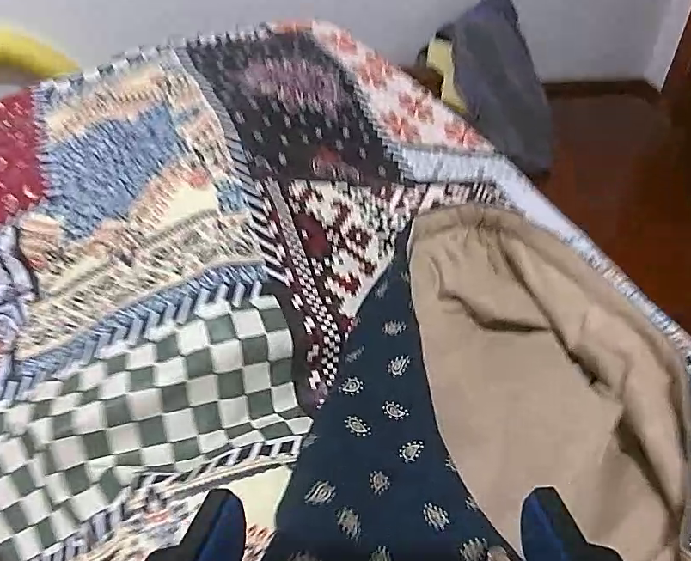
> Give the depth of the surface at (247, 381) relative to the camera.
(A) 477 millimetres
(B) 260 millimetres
B
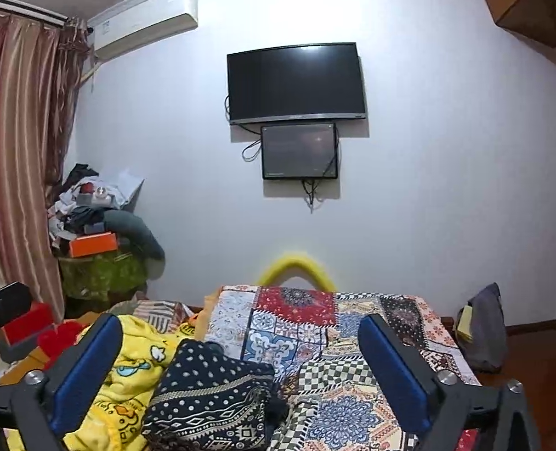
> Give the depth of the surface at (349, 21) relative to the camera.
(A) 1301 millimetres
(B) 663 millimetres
A
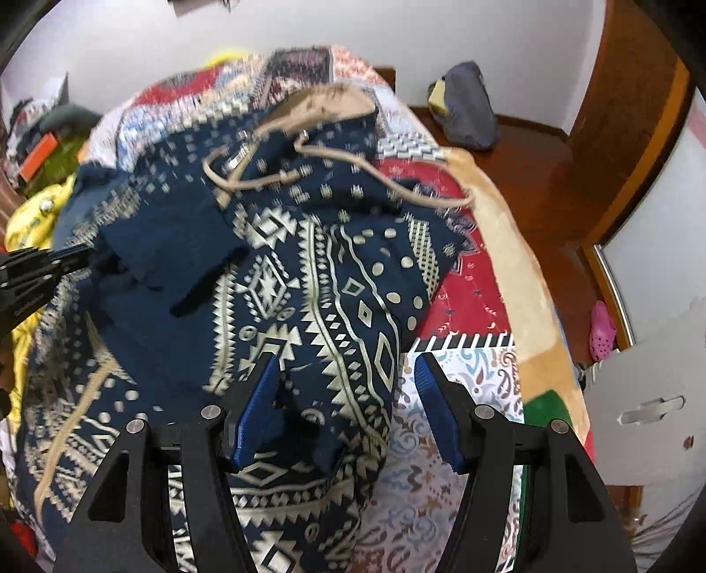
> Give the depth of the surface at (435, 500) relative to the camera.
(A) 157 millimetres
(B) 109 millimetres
B
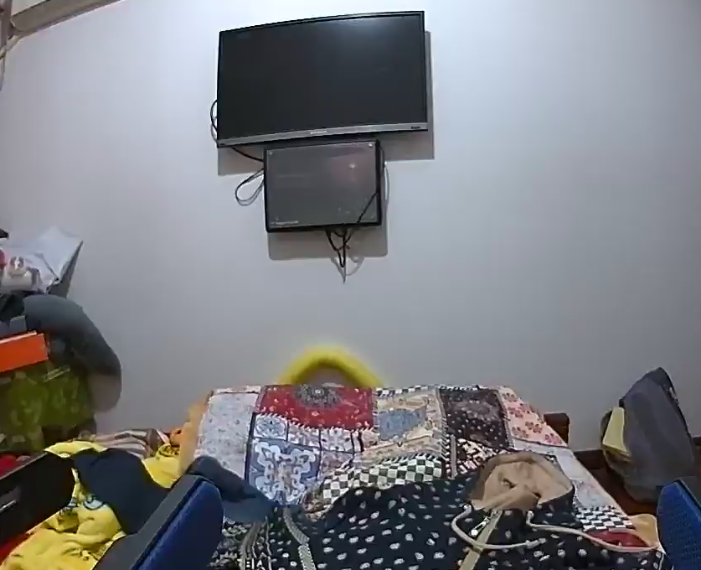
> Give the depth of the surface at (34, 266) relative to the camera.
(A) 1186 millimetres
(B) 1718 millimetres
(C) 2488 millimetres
B
